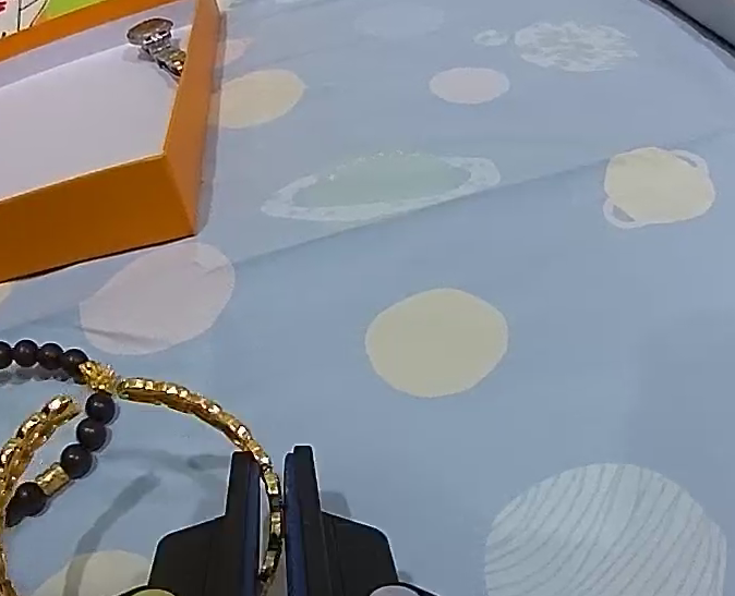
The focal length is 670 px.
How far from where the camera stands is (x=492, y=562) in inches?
4.90

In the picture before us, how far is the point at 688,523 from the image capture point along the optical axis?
0.397 feet

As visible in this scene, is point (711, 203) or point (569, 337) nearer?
point (569, 337)

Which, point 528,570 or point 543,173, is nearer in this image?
point 528,570

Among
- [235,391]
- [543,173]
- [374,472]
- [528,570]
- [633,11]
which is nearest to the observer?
[528,570]

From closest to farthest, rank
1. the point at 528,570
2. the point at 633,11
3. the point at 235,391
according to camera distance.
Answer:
1. the point at 528,570
2. the point at 235,391
3. the point at 633,11

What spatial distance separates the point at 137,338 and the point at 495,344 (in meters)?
0.098

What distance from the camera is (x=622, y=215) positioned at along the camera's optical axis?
18.5 cm

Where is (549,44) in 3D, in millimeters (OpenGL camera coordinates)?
(78, 105, -261)

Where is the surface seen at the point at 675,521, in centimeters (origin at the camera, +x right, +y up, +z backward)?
(6.4, -4.4, -12.2)

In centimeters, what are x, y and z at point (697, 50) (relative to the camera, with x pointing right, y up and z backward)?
(13.9, 10.1, -24.3)

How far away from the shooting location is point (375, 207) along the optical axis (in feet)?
0.674

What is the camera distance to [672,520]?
123 mm

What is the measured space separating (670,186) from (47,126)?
0.897 ft

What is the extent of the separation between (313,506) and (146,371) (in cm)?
9.0

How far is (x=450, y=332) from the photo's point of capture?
167 mm

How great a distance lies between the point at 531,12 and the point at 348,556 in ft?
0.877

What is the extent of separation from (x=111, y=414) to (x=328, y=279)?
69 mm

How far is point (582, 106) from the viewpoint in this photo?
0.742 feet

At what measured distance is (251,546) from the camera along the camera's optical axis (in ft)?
0.300

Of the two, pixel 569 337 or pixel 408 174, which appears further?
pixel 408 174

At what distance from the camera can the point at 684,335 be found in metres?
0.153

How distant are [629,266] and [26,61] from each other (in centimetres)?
34.7
